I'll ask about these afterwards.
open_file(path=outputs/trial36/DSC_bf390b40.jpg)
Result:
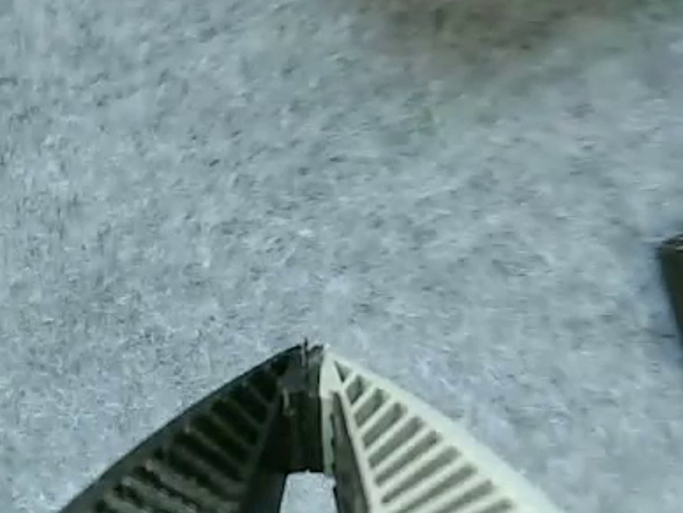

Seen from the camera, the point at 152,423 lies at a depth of 0.220 m.
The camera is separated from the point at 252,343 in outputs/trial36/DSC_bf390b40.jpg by 0.213 m.
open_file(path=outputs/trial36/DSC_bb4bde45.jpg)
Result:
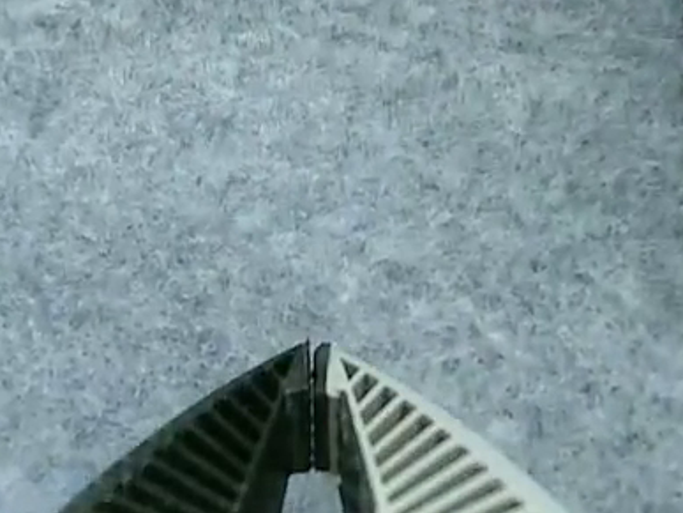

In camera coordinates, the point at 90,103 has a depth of 0.151 m.
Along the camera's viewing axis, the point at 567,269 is 0.141 m out.
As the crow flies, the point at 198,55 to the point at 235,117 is 0.015 m.
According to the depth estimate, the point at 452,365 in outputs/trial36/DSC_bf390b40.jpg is 0.205 m from the camera.
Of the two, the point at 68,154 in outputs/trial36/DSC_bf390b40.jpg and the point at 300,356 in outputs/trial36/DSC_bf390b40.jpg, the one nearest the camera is the point at 300,356 in outputs/trial36/DSC_bf390b40.jpg.
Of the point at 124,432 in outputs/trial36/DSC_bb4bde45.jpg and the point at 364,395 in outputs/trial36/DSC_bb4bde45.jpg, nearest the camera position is the point at 364,395 in outputs/trial36/DSC_bb4bde45.jpg.
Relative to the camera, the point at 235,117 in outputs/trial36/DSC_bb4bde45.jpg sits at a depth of 0.149 m.
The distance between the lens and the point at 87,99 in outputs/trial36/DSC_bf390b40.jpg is 0.212 m.
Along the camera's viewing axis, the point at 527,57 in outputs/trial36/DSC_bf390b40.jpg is 0.193 m out.
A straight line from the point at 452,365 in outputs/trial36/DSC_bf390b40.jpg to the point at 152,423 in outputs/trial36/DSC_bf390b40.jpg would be 0.084 m long.
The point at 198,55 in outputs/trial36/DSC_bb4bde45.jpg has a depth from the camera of 0.152 m.
